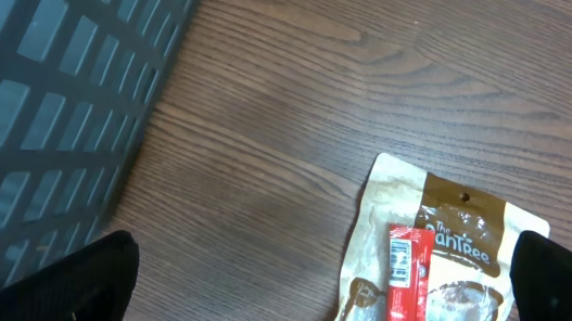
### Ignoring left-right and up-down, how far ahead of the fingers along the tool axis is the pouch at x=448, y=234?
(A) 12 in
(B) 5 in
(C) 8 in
B

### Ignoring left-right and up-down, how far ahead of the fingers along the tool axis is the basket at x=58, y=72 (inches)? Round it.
3 in

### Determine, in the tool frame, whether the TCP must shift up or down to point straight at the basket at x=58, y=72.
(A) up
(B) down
A

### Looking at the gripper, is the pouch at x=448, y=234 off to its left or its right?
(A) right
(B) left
A

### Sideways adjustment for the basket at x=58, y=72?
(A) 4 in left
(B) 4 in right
A

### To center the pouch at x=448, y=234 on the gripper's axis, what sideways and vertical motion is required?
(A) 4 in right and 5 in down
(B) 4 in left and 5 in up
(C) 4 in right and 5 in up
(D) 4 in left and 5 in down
A

